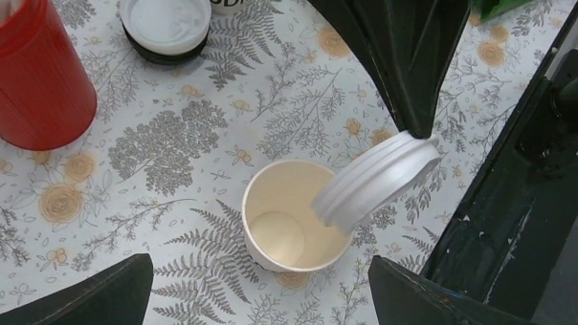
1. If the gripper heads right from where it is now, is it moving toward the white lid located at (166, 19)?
no
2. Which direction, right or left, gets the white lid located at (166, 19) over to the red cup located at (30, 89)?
left
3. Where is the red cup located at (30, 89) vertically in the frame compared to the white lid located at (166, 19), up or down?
down
